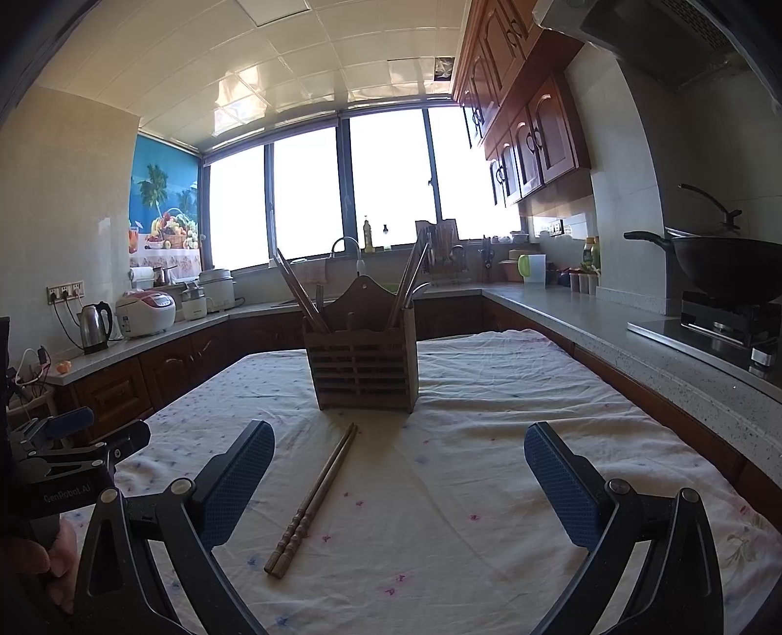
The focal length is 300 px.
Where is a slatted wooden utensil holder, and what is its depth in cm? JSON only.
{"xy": [362, 365], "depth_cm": 39.6}
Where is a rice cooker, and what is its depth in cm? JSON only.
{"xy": [142, 311], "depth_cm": 100.8}
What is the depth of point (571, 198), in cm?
122.2
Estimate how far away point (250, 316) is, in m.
1.55
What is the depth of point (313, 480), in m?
0.26
